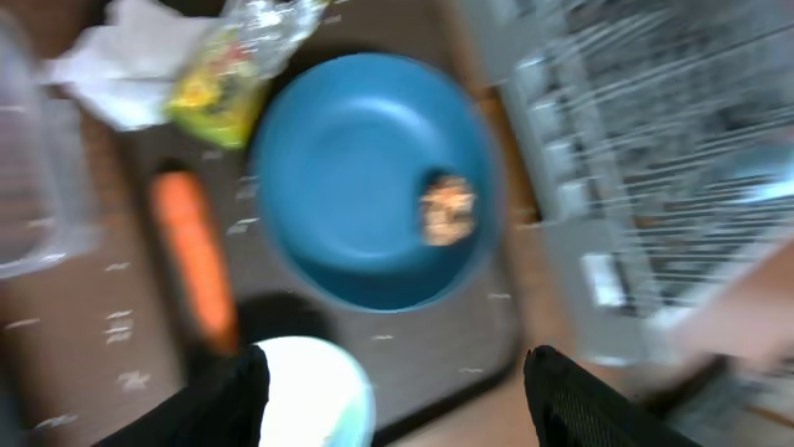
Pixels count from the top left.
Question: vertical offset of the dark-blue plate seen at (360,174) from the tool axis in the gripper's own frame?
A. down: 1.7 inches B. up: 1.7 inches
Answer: A

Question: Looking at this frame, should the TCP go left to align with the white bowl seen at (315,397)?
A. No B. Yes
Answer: B

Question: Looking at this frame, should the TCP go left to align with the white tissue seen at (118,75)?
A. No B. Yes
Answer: B

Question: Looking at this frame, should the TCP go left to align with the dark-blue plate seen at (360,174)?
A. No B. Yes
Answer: B

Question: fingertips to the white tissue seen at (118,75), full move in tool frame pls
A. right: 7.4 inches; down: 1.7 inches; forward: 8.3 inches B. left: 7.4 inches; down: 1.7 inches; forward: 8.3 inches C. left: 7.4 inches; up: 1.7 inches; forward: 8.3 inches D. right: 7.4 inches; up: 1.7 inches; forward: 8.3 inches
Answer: C

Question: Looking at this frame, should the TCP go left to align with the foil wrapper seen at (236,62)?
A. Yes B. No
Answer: A

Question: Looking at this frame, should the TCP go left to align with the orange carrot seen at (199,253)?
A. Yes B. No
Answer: A

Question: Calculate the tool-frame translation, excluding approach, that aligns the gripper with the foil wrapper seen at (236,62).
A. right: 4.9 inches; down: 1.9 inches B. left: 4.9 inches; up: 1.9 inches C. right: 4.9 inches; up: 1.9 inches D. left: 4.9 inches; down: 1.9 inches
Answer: B

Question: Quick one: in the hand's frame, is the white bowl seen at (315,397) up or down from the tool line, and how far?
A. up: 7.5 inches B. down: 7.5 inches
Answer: B

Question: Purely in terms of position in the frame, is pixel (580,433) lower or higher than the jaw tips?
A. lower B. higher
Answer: A

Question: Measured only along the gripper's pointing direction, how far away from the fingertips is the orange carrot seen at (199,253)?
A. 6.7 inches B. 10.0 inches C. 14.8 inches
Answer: A

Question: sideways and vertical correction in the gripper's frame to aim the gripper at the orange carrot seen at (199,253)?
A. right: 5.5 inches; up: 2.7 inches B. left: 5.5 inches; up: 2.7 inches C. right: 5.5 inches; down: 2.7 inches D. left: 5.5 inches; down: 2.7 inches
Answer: D

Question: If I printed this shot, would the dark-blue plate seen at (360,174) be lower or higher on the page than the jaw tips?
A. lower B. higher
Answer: B

